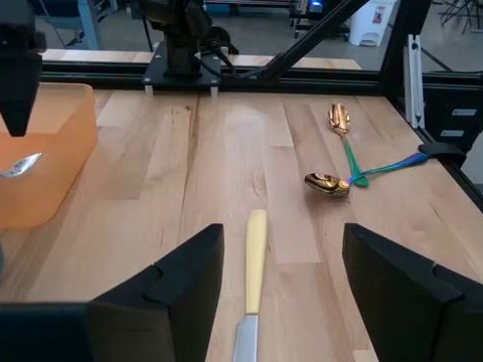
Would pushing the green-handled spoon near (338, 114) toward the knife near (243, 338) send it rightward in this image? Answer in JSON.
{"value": "no"}

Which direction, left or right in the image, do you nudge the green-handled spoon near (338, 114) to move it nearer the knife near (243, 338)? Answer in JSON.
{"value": "left"}

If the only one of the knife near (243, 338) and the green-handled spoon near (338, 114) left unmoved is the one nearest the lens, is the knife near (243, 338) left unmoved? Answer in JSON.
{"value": "yes"}

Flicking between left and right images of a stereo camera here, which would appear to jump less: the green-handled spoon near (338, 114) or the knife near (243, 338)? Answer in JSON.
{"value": "the green-handled spoon"}

